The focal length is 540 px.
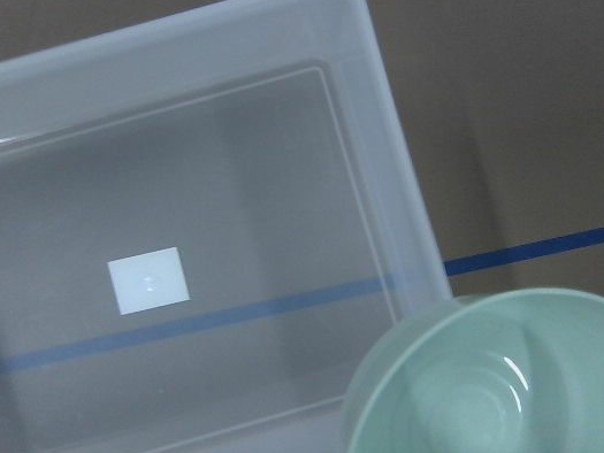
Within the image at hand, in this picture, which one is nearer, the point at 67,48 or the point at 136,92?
the point at 67,48

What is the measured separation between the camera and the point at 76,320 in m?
0.342

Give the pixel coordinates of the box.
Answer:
(384, 153)

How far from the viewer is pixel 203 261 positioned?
343 mm

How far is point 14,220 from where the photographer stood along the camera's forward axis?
33.9cm

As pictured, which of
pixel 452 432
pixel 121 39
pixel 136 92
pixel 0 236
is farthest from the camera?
pixel 0 236

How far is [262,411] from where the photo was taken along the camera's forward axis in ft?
1.145

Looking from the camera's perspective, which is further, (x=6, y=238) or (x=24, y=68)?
(x=6, y=238)

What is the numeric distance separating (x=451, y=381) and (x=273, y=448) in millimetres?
162

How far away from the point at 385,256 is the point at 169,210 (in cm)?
14.1

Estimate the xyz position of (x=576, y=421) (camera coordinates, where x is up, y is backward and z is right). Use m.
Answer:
(-0.075, -0.207, 0.106)

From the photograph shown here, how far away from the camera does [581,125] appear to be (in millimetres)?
344

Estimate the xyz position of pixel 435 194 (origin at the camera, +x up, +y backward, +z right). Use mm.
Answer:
(20, -344, 86)

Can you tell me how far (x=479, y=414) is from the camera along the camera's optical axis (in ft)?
0.712

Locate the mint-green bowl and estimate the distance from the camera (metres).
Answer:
[522, 405], 0.217 metres

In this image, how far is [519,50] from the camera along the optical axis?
0.341 m

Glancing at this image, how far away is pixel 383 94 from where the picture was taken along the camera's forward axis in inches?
9.52

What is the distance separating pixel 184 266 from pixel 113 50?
0.147 m

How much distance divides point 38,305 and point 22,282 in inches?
0.70
